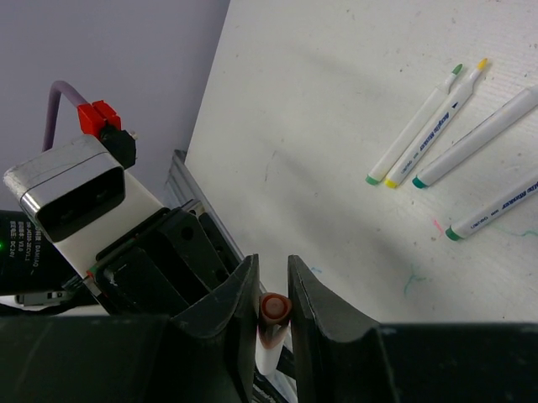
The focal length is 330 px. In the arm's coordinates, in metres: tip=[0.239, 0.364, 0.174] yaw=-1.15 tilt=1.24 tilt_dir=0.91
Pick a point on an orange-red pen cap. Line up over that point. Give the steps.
Orange-red pen cap: at (275, 308)
Going straight down, the gripper lands at: (448, 244)
Offset right in the image ≈ 0.028 m, ignoring height (the point only appears left of the landing spot because of the viewpoint)
Offset up in the image ≈ -0.021 m
Image right, in the arm's axes = (cos(yaw), sin(yaw)) = (cos(-1.15), sin(-1.15)) = (0.408, -0.913)
Image up, in the arm's axes = (-sin(yaw), cos(yaw)) = (0.913, 0.408)
Move = offset right × image right + offset up × image up = 0.028 × (0.408, -0.913) + (-0.021) × (0.913, 0.408) = (-0.008, -0.034) m
New position = tip + move = (0.239, 0.364) + (-0.008, -0.034) = (0.231, 0.330) m
Length of the move = √((-0.008)² + (-0.034)²) = 0.035 m
Lined up to begin with (within 0.02 m)? 0.035 ≥ 0.02, so no
